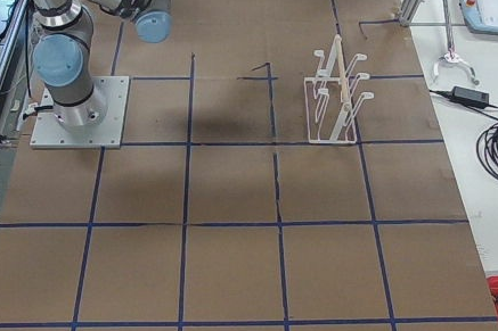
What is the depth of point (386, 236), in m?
1.04
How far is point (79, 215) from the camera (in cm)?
107.3
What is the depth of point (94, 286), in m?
0.98
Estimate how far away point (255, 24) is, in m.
1.41
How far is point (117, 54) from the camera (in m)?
1.34
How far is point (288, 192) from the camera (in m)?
1.10
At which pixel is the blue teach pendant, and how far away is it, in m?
(490, 6), 1.513 m
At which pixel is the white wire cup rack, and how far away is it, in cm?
(336, 118), 107.4 cm
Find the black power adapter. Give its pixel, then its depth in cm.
(458, 92), 133.3 cm
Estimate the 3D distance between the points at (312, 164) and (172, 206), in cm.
39.3
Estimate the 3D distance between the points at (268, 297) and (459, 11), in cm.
126.3
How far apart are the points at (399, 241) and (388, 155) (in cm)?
24.7
